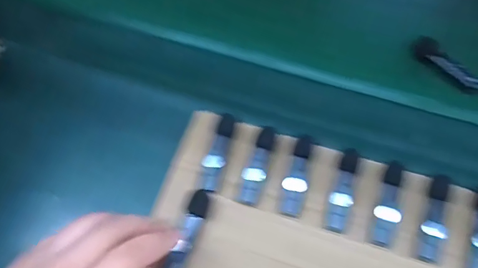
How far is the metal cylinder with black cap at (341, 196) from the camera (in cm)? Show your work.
Edge pixels: (356, 150), (331, 231)
Real size ~ 6.3 cm
Size in the image = sqrt((356 - 331)**2 + (231 - 150)**2) = 85 px
Focal length ~ 440 px
Distance from the camera = focal length * real size / size in the image = 440 * 6.3 / 85 = 32.6 cm
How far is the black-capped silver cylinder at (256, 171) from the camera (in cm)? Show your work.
Edge pixels: (271, 127), (243, 204)
Real size ~ 6.3 cm
Size in the image = sqrt((271 - 243)**2 + (204 - 127)**2) = 82 px
Distance from the camera = focal length * real size / size in the image = 440 * 6.3 / 82 = 33.8 cm
